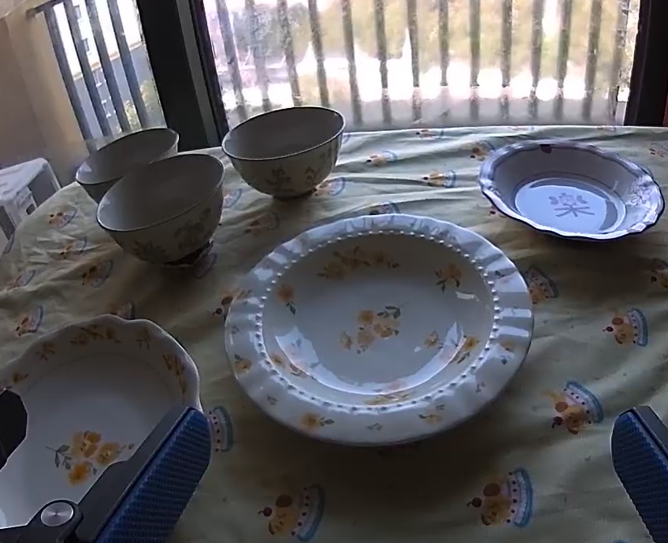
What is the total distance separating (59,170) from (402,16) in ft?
7.72

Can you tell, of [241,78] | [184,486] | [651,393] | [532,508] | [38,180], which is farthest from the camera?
[38,180]

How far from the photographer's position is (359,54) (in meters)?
0.74

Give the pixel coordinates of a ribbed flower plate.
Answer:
[378, 327]

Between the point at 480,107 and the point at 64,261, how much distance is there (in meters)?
0.68

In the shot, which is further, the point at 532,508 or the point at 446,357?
the point at 446,357

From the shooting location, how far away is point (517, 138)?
0.54m

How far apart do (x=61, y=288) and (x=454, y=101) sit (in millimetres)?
657

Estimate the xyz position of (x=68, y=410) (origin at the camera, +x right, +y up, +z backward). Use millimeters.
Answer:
(-204, -102, -318)

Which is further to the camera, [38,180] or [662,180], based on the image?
[38,180]

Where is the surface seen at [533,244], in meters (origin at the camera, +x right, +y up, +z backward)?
(0.170, 0.023, -0.389)

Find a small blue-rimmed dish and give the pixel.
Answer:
(571, 201)

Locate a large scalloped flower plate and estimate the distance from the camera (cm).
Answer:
(90,425), 30.7 cm

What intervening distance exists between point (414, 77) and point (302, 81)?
188mm

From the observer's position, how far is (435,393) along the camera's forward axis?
0.854 ft

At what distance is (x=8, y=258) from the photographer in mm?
488

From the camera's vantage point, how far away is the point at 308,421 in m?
0.26

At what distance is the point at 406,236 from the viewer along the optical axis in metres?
0.37

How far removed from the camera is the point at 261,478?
0.882 ft

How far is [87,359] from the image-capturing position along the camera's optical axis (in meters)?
0.34
